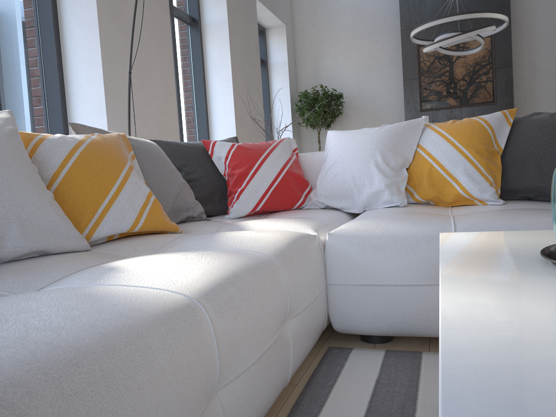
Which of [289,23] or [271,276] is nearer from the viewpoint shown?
[271,276]

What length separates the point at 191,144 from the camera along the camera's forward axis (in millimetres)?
2452

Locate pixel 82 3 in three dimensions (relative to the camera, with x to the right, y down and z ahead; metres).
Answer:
(-1.38, -1.45, 3.40)

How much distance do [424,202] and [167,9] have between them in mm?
3191

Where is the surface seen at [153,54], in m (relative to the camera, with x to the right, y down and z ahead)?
(-1.04, -1.29, 4.02)

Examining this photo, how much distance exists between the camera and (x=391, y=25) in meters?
7.56

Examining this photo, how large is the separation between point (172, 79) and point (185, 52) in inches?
53.4

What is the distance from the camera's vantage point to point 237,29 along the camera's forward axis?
5.74 meters

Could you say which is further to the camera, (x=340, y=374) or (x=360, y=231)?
(x=360, y=231)

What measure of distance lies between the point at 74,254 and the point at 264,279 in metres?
0.55

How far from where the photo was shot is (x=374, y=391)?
129 cm

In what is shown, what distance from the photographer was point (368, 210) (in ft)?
6.95

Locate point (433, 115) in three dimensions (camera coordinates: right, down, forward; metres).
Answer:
(2.32, -1.38, 7.17)

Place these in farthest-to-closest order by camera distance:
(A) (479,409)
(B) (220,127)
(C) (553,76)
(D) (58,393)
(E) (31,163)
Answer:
(C) (553,76), (B) (220,127), (E) (31,163), (D) (58,393), (A) (479,409)

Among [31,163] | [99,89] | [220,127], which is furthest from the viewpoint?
[220,127]

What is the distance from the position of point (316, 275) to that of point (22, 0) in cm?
312

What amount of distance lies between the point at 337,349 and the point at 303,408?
42 cm

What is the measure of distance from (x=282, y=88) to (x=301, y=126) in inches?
29.4

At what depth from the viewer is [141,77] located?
3844 mm

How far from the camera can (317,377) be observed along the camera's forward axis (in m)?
1.41

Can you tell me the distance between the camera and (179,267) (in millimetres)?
993

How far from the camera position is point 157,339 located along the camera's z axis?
0.69 meters

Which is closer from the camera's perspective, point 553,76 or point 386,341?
point 386,341
